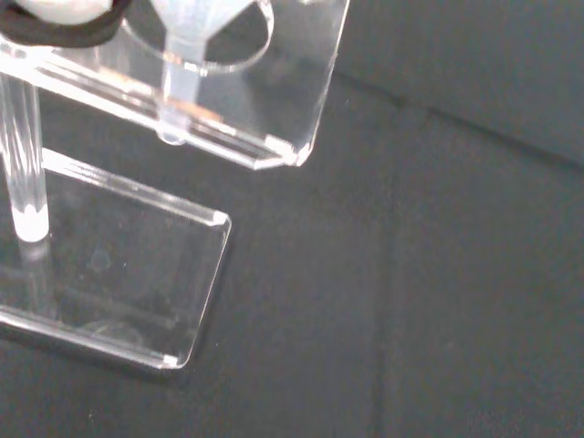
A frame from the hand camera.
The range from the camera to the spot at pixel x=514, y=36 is 23 inches.
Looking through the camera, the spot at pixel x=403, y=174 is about 17 inches away.
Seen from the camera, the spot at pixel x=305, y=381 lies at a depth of 13 inches.
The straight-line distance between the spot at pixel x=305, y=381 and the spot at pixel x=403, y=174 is 7 inches.
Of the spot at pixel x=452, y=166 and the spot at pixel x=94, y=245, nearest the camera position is the spot at pixel x=94, y=245.
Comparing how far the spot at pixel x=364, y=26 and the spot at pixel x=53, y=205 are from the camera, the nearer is the spot at pixel x=53, y=205.
